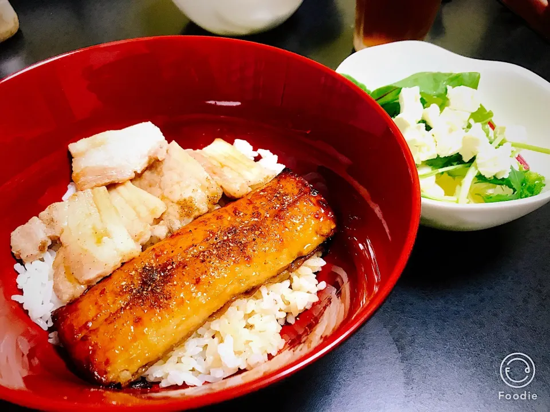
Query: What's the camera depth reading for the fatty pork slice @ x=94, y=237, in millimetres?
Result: approx. 238 mm
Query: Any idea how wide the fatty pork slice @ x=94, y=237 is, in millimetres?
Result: approx. 36 mm
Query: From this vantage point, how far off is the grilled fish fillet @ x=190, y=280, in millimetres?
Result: approx. 225 mm
